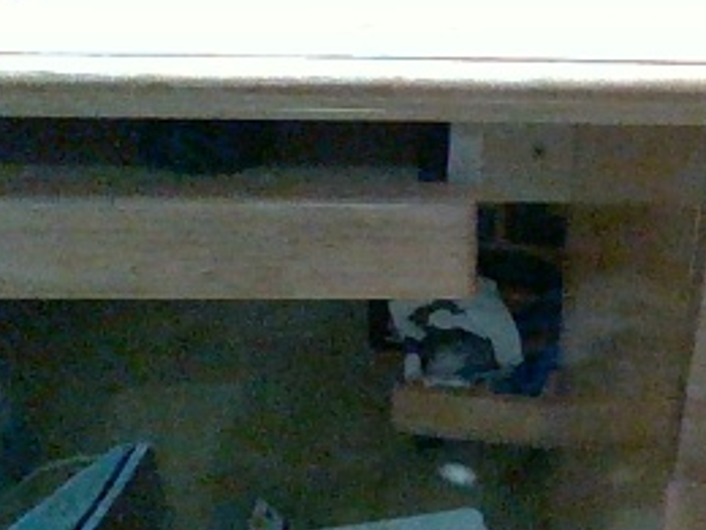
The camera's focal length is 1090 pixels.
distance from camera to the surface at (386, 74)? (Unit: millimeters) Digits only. 413
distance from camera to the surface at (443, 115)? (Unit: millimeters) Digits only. 410
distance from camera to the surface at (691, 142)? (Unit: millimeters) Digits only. 445
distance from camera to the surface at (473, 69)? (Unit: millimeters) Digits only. 415
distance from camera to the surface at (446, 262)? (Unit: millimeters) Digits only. 423
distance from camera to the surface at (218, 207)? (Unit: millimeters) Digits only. 423
